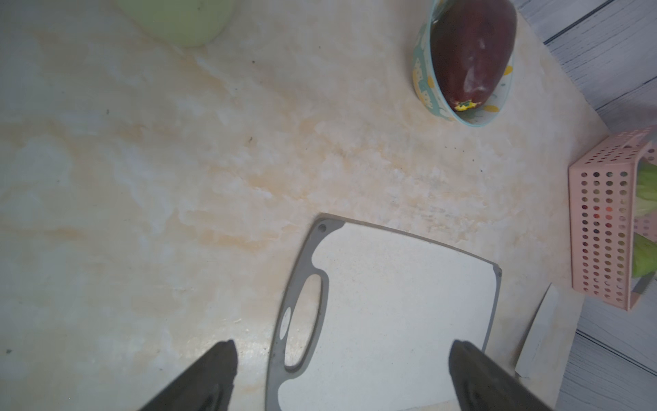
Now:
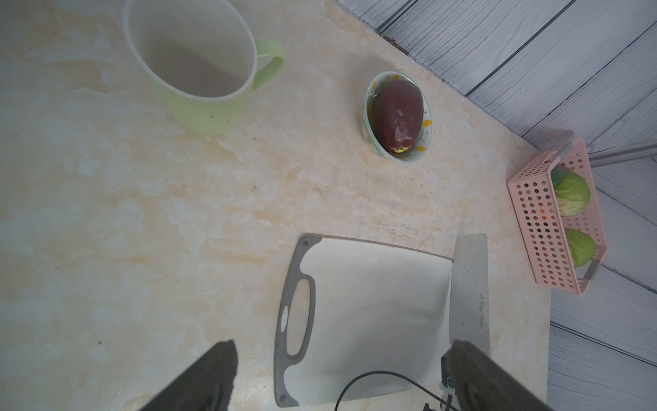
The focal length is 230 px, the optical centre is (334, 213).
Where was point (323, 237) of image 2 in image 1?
[346, 222]
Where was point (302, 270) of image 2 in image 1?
[314, 263]
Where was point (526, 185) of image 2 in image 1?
[595, 174]
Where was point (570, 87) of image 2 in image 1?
out of view
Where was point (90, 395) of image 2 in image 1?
out of view
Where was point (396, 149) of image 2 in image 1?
[459, 104]
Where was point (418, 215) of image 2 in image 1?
[463, 200]
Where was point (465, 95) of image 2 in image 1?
[544, 42]
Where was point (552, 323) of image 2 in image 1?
[579, 331]
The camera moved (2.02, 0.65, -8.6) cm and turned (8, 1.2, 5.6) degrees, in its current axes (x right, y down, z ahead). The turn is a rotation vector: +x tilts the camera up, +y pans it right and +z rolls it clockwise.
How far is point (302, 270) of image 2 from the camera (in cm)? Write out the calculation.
Match in image 1: (314, 263)
Lens distortion: small
Corrected for the turn = (314, 263) rotated by (-8, -1.2, -5.6) degrees = (315, 300)
Parallax in y = 300 - 270 = 30 px
Pixels from centre = 300 - 213 = 87 px
Depth = (focal length × move down - pixels from centre × move ahead) / parallax = (230 × 0.65 - 87 × (-8.6)) / 30 = (149.5 - (-748.2)) / 30 = 897.7 / 30 = 29.9 cm
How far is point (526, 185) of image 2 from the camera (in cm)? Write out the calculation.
Match in image 1: (595, 174)
Lens distortion: small
Corrected for the turn = (595, 174) rotated by (-8, -1.2, -5.6) degrees = (576, 183)
Parallax in x = 576 - 526 = 50 px
Pixels from centre = 576 - 334 = 242 px
Depth = (focal length × move right - pixels from centre × move ahead) / parallax = (230 × 2.02 - 242 × (-8.6)) / 50 = (464.6 - (-2081.2)) / 50 = 2545.8 / 50 = 50.9 cm
